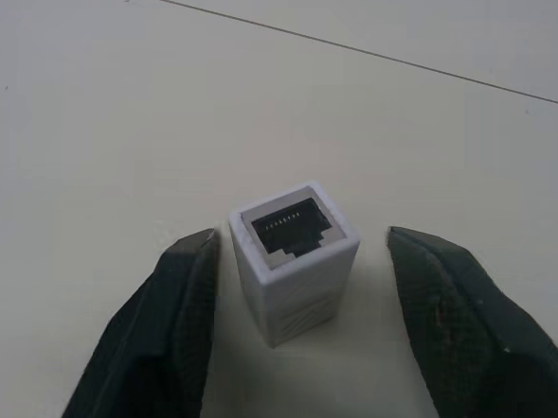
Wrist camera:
what's the real distance the surface at (267, 203) to the surface at (251, 305)
=> 1 inch.
What's the range from the camera to the surface at (383, 254)?
(1) 1 inch (2) 4 inches (3) 9 inches (4) 2 inches
=> 2
What's the z-distance of the surface at (258, 264) from the camera?
(1) 4 inches (2) 3 inches
=> 2
Tell me how far into the scene the surface at (370, 356) sits, measured from the camera.
(1) 3 inches (2) 7 inches
=> 1
Estimate the camera's range to the surface at (162, 299).
(1) 3 inches (2) 5 inches
=> 1
Guess how far the surface at (267, 203) is from the lens.
(1) 3 inches (2) 2 inches
=> 1
At what distance from the camera does the surface at (294, 350) appear?
=> 3 inches.
